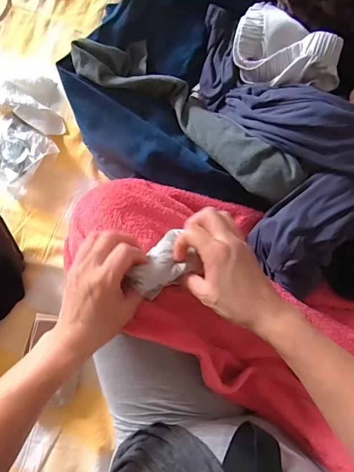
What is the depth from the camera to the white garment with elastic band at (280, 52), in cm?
46.3
